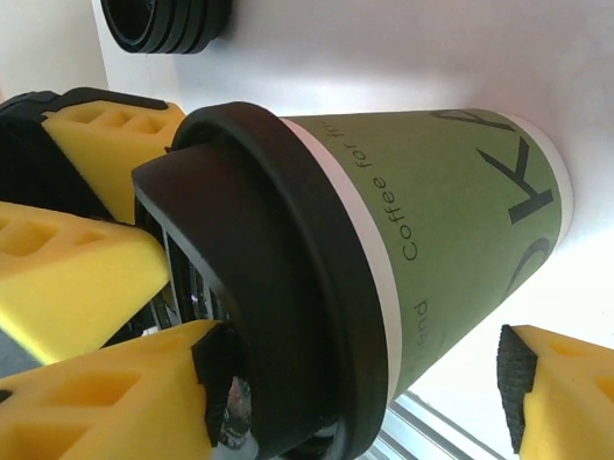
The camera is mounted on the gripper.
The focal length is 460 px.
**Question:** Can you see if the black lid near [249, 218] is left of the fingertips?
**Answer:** yes

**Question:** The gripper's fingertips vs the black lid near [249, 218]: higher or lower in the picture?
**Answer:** lower

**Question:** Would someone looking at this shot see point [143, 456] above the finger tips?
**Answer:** no

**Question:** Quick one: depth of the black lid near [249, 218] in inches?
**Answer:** 3.3 in

